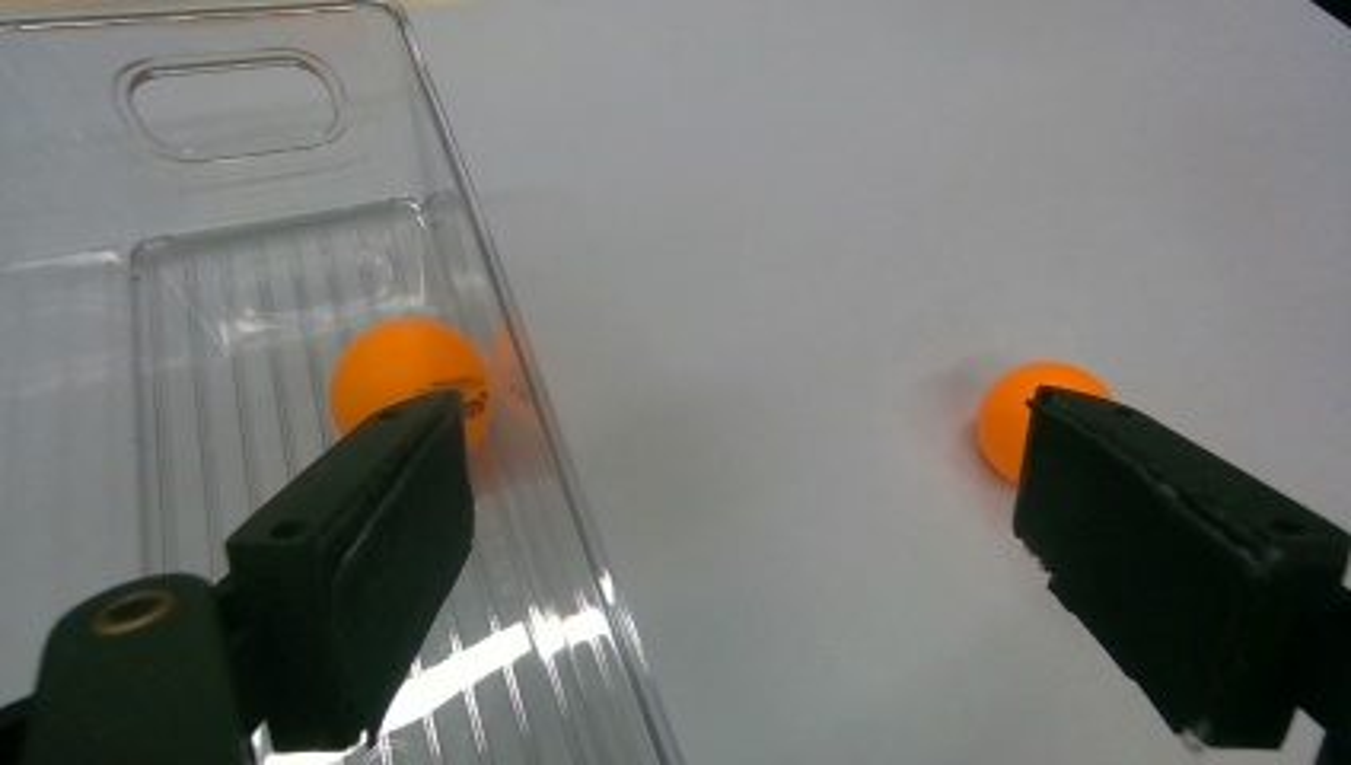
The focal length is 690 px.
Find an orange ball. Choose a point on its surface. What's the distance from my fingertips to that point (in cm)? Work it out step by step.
Where the fingertips would meet: pixel (734, 428), depth: about 11.4 cm
Orange ball: pixel (409, 358), depth: about 17.9 cm
Ahead = object depth - fingertip depth = 17.9 - 11.4 = 6.5 cm
Right of the fingertips: about -7.9 cm
Down from the fingertips: about -1.4 cm
Distance = sqrt(ahead^2 + right^2 + down^2) = sqrt(6.5^2 + (-7.9)^2 + (-1.4)^2) = 10.3 cm
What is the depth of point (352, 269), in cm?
22.8
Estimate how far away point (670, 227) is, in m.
0.260
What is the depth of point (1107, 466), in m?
0.067
